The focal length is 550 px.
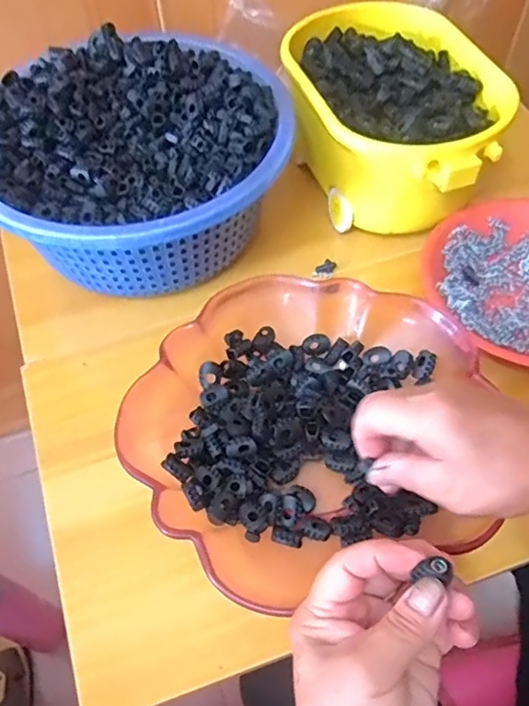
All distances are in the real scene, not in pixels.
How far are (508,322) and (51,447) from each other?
38.9 centimetres

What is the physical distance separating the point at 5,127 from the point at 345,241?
1.029 feet

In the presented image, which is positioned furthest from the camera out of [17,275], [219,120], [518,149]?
[518,149]

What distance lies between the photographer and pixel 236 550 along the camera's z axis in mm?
351

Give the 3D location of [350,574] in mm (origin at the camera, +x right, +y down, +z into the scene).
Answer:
(42, 108, 252)

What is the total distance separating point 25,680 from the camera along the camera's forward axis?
2.276 ft

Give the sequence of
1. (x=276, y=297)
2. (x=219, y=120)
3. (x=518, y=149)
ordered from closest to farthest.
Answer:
(x=276, y=297), (x=219, y=120), (x=518, y=149)

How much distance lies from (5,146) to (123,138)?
0.323ft

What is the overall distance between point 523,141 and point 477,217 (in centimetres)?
16.0

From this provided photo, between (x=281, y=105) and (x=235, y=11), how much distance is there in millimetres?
189

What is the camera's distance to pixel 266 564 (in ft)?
1.141

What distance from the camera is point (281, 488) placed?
1.259ft

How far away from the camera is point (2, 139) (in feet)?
1.633

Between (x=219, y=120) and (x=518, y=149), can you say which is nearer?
(x=219, y=120)

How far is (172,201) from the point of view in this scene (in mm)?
448

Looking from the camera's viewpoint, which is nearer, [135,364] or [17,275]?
[135,364]

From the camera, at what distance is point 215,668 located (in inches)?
12.59

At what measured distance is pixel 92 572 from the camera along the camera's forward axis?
361 millimetres

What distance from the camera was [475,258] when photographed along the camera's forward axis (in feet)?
1.704

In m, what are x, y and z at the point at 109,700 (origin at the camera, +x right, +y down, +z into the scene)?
(-0.097, 0.217, 0.310)

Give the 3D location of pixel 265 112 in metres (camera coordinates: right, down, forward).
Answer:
(0.001, -0.194, 0.495)

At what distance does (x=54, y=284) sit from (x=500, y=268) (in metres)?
0.417

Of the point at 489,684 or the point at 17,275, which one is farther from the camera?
the point at 17,275
